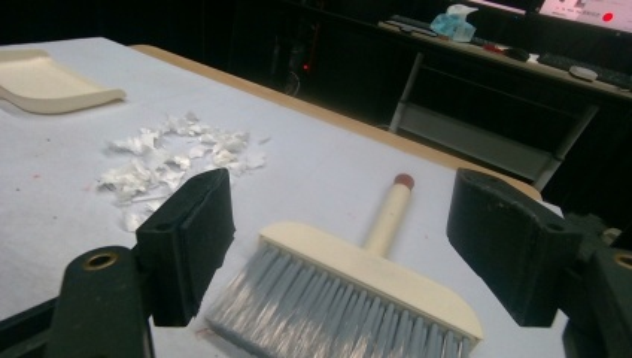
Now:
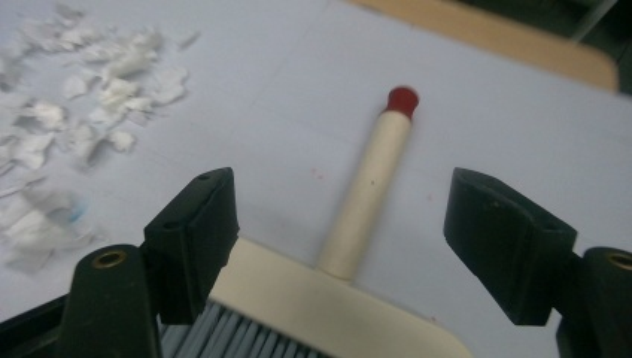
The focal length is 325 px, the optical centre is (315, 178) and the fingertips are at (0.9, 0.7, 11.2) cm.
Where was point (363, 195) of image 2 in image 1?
[386, 219]
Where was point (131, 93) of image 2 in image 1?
[233, 159]
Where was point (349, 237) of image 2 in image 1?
[381, 237]
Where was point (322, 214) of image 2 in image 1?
[358, 232]
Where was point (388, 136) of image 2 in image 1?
[398, 194]
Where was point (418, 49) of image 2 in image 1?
[409, 161]
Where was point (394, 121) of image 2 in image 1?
[401, 188]
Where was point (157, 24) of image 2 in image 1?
[246, 129]
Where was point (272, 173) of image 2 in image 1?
[322, 211]
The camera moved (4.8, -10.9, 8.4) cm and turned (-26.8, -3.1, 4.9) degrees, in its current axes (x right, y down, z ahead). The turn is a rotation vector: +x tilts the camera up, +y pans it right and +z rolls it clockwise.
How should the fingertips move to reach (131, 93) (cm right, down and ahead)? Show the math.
Same point in image 1: (233, 159)
Lens distortion: small
Without the rotation = (233, 159) rotated by (26.8, 3.1, -4.9) degrees = (233, -1)
Parallax in x = 233 − 131 = 102 px
Pixels from centre = 233 − 315 = -82 px
Depth = (focal length × move right − pixels from centre × move ahead) ÷ parallax = (325 × 4.8 − (-82) × 8.4) ÷ 102 = (1560 − (-688.8)) ÷ 102 = 2248.8 ÷ 102 = 22.0 cm
Right of the camera = (x − centre x) × depth ÷ focal length = (131 − 315) × 22.0 ÷ 325 = -12.5 cm
Down from the camera = (y − centre y) × depth ÷ focal length = (93 − 178) × 22.0 ÷ 325 = -5.8 cm
From the fingertips = (right, down, depth) − fingertips = (-12.5, -5.8, 22.0) − (0.9, 0.7, 11.2) = (-13.4, -6.5, 10.8) cm
Between the fingers? no
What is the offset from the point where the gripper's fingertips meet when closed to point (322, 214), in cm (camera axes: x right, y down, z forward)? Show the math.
Same point in image 1: (358, 232)
Lens distortion: small
Without the rotation = (358, 232) rotated by (26.8, 3.1, -4.9) degrees = (376, 71)
Parallax in y = 71 − 214 = -143 px
Pixels from centre = 71 − 178 = -107 px
Depth = (focal length × move down − pixels from centre × move ahead) ÷ parallax = (325 × (-10.9) − (-107) × 8.4) ÷ (-143) = (-3542.5 − (-898.8)) ÷ (-143) = -2643.7 ÷ (-143) = 18.5 cm
Right of the camera = (x − centre x) × depth ÷ focal length = (322 − 315) × 18.5 ÷ 325 = 0.4 cm
Down from the camera = (y − centre y) × depth ÷ focal length = (214 − 178) × 18.5 ÷ 325 = 2.0 cm
From the fingertips = (right, down, depth) − fingertips = (0.4, 2.0, 18.5) − (0.9, 0.7, 11.2) = (-0.5, 1.3, 7.3) cm
Between the fingers? no
